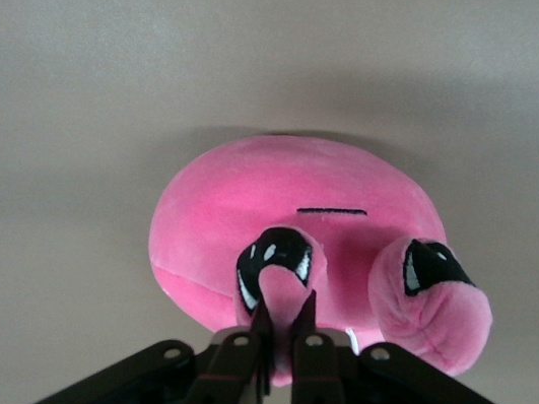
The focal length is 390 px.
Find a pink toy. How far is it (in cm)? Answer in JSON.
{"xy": [269, 249], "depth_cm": 15.5}
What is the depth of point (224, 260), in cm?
18.8
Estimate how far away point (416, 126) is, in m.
0.313
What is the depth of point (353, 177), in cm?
20.2
